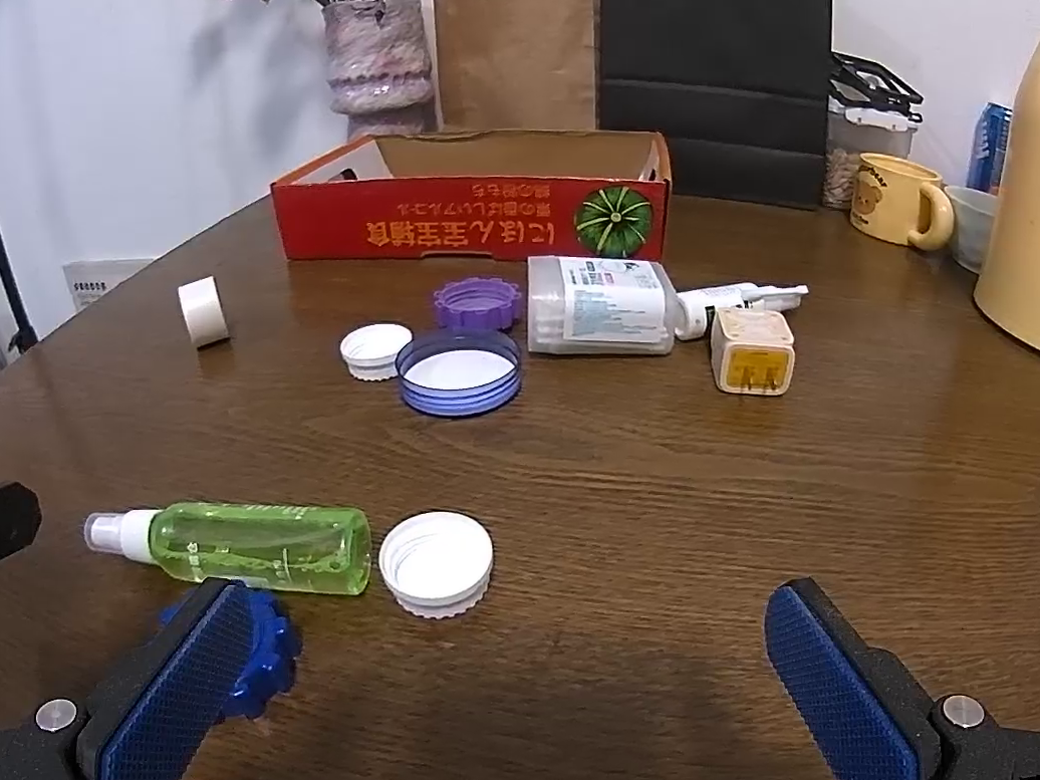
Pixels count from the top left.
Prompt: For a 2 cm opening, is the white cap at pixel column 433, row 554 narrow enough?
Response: no

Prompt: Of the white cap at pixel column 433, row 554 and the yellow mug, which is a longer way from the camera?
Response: The yellow mug lies farther out.

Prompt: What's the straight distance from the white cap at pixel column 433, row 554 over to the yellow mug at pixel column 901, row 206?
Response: About 55.2 cm.

